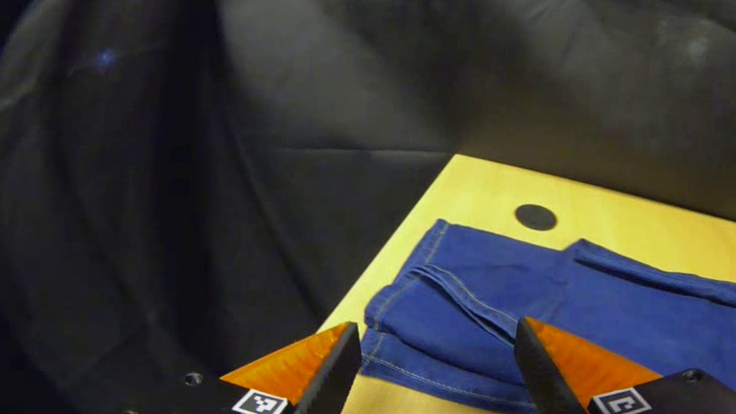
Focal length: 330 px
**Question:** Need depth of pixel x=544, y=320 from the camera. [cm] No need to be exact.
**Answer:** 21 cm

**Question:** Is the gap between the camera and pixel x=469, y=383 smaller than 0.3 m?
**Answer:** Yes

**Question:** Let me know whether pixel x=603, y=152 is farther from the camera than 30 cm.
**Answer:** Yes

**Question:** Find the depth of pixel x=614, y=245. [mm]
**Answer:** 291 mm

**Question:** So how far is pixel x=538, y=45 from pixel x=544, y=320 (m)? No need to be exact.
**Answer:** 0.36 m

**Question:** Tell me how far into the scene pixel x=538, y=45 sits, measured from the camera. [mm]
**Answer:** 317 mm

